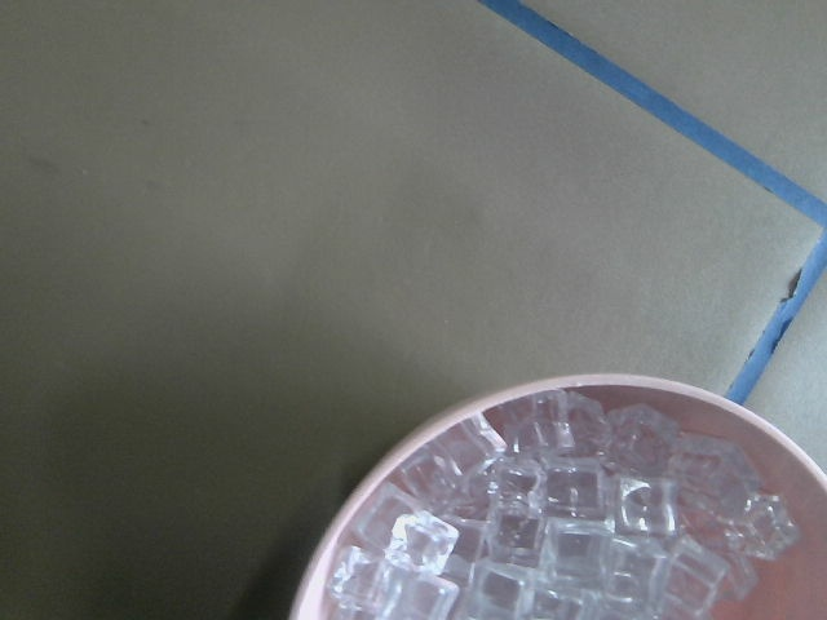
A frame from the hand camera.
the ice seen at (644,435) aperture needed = 0.025 m
